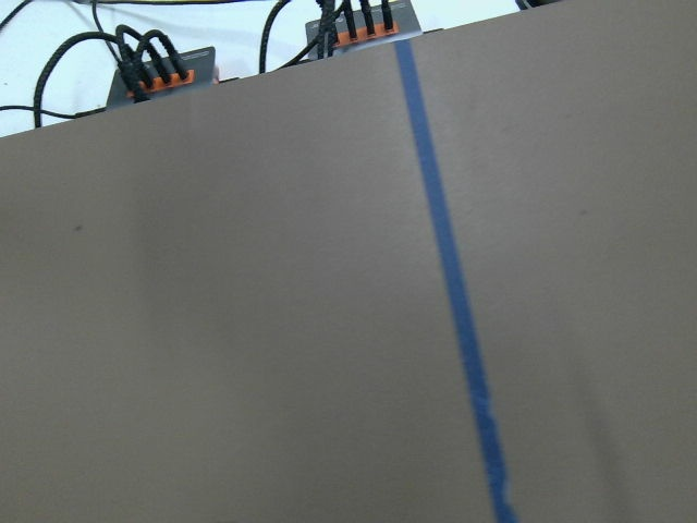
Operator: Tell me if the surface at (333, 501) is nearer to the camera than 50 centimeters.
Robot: Yes.
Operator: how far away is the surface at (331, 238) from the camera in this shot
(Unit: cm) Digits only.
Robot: 28.9
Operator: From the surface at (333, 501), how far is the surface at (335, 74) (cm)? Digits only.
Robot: 24.8
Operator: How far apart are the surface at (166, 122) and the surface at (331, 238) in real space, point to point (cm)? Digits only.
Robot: 13.7
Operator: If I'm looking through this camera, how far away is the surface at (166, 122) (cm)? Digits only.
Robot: 32.5
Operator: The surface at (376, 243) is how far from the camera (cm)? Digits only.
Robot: 28.5
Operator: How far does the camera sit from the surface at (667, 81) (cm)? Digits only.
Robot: 29.3
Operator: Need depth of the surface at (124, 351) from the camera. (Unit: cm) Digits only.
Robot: 28.4
